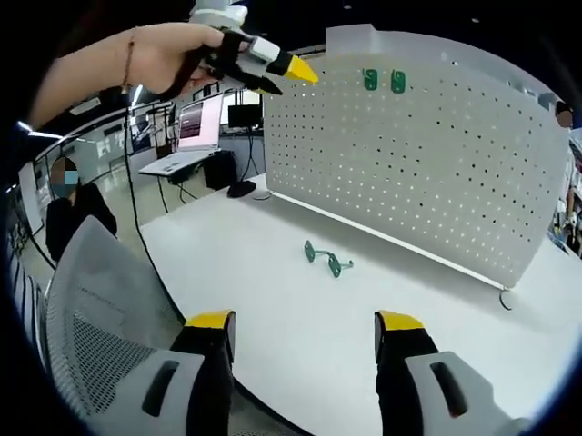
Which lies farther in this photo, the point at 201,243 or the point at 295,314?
the point at 201,243

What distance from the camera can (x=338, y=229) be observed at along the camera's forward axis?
417 mm

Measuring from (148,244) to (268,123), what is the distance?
1.429ft

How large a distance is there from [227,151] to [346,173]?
2.551m

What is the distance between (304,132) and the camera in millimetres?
406

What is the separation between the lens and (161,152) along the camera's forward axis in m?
3.457

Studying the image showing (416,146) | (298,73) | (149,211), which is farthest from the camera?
(149,211)

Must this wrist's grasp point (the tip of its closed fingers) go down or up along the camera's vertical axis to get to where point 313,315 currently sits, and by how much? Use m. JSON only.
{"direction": "down", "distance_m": 0.070}

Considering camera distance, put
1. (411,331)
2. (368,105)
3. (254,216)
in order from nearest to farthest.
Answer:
(411,331), (368,105), (254,216)

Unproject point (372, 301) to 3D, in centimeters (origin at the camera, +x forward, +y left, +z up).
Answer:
(25.6, -10.3, -11.6)

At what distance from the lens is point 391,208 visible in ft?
1.158

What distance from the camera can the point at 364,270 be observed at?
0.312 meters

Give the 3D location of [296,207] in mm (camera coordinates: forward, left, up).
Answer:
(501, 18, 41)

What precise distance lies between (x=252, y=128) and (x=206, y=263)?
9.783ft

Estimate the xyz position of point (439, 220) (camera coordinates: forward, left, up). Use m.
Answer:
(0.292, -0.254, 0.005)

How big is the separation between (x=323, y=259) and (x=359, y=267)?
0.066m

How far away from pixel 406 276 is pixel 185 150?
97.7cm

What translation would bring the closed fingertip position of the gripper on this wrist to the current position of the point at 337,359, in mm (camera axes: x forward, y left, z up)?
(55, -30, -106)

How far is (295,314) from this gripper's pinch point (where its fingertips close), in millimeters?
134

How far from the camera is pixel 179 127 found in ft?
2.408

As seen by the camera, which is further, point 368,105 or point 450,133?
point 368,105

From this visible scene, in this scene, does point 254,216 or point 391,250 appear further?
point 254,216

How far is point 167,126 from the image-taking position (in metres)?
3.013

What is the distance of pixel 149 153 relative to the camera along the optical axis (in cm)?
308.4

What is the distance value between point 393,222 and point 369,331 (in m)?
0.228

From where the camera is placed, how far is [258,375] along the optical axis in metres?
0.162

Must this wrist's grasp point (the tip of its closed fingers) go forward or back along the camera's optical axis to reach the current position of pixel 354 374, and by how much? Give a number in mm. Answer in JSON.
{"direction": "forward", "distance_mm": 36}
